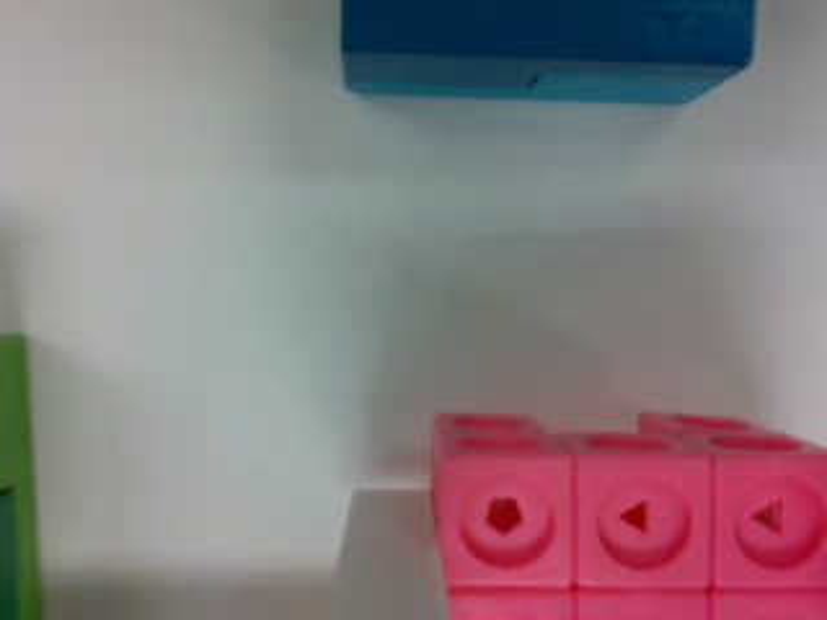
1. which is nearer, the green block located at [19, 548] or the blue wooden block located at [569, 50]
the blue wooden block
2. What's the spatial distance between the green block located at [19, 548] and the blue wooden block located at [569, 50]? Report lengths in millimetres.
approx. 139mm
